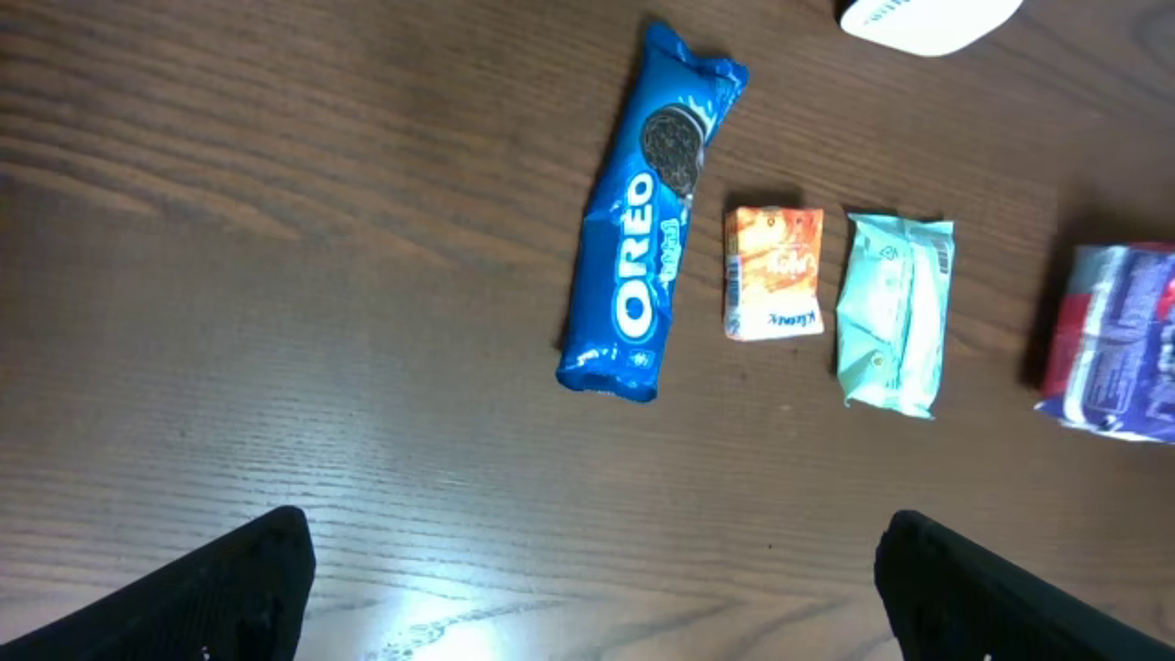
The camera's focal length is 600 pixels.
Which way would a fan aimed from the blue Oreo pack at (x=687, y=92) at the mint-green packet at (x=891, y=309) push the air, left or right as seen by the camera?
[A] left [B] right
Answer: B
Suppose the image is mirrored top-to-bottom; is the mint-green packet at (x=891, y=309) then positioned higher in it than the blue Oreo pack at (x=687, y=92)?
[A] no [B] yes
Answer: B
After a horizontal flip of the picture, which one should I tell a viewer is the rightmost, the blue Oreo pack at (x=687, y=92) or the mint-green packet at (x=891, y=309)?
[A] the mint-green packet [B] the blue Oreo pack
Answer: B
